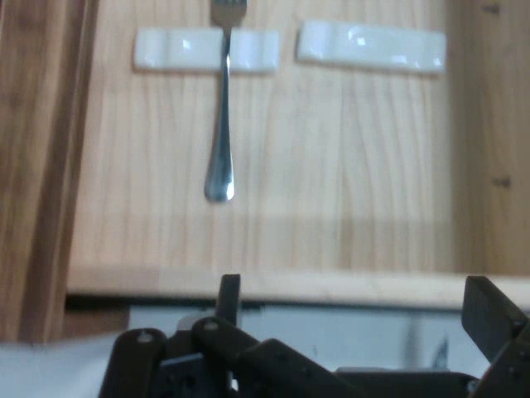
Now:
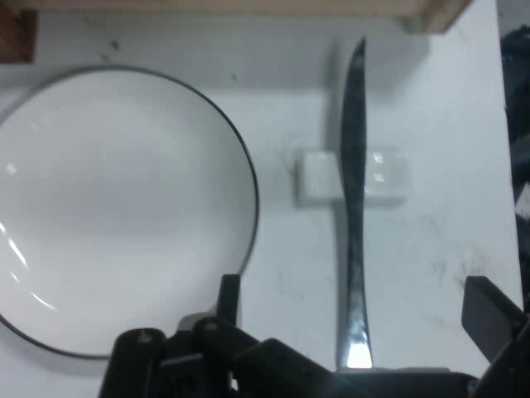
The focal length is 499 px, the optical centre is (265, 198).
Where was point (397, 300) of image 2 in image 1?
out of view
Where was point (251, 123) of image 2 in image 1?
out of view
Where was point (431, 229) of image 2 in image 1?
out of view
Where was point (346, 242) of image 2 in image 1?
out of view
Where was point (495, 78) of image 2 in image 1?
out of view
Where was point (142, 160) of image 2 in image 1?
out of view
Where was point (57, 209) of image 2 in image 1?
out of view
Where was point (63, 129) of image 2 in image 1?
out of view
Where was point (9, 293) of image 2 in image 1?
out of view
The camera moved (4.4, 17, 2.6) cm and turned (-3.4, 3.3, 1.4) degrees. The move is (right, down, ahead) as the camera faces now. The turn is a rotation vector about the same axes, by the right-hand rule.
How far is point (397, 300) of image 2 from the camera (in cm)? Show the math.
In image 1: out of view, so can't triangulate
Depth by eye ≈ 32.3 cm
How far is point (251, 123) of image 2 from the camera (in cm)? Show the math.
In image 1: out of view, so can't triangulate
Depth by eye ≈ 34.0 cm
